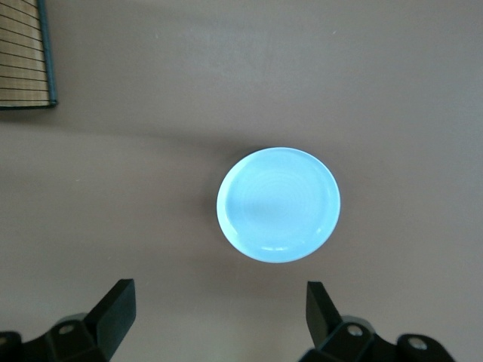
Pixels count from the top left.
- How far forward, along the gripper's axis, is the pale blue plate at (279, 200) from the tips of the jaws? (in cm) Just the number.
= 28.8
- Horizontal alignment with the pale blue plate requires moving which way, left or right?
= right
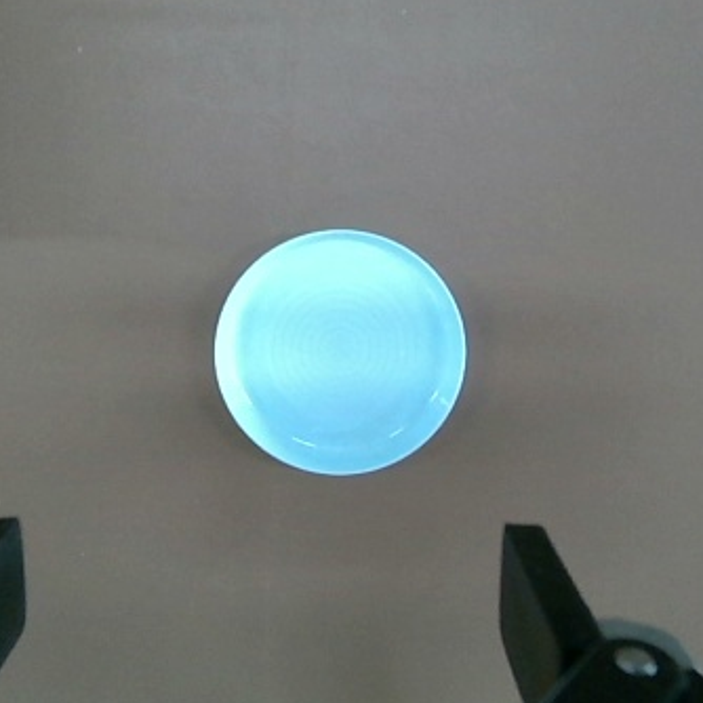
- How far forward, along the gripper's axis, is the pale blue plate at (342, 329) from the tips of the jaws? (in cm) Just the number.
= 44.4
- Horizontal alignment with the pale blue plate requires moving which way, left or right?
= right
